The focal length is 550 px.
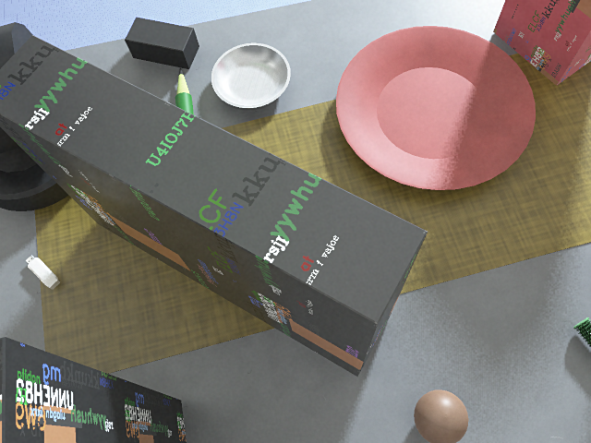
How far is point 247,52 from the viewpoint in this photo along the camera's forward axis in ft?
1.96

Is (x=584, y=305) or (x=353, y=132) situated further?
(x=353, y=132)

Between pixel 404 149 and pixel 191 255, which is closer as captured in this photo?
pixel 191 255

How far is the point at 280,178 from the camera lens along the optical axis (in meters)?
0.31

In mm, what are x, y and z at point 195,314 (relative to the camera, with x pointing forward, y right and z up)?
(496, -91, -84)

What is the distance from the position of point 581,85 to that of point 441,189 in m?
0.20

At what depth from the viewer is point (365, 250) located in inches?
11.48

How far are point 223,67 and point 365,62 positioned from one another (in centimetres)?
15.3

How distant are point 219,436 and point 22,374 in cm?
26.7

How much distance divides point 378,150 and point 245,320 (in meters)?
0.21

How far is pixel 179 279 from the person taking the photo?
51.0cm

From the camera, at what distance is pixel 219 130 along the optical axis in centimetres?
32.6

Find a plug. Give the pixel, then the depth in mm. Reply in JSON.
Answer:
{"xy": [42, 272], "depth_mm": 511}

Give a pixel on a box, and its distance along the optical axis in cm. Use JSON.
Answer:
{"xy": [162, 42], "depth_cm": 58.3}

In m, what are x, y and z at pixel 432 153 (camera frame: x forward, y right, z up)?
(0.542, 0.136, 0.067)

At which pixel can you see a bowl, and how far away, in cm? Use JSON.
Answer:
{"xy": [250, 75], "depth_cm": 59.3}

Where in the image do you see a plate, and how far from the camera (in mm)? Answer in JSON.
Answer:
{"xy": [435, 107], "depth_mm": 563}

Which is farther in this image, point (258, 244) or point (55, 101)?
point (55, 101)

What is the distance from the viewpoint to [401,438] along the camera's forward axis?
1.465 ft

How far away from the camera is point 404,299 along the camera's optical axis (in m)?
0.49

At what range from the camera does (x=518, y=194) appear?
1.720 ft
